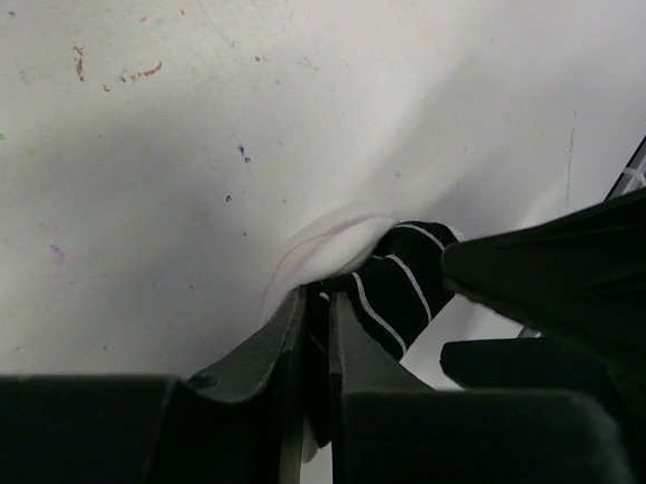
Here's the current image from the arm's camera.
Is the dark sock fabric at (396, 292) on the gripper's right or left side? right
